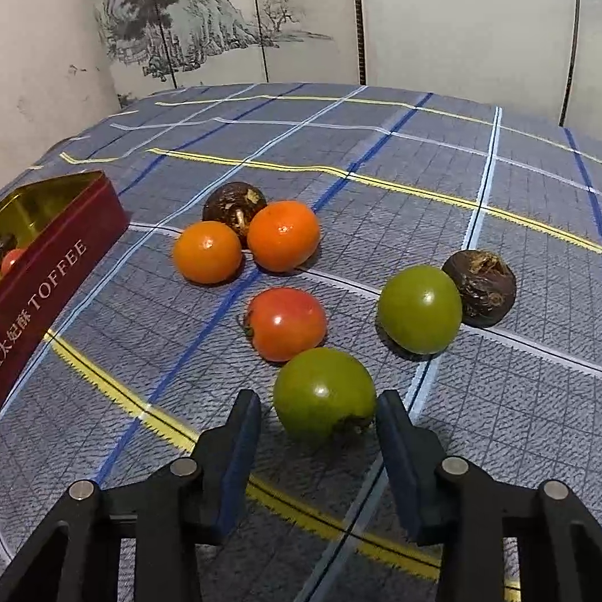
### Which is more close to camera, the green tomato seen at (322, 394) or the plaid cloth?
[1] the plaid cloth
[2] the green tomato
2

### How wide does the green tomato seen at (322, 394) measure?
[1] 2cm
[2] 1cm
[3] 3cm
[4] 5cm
3

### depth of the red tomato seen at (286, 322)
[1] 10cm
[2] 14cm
2

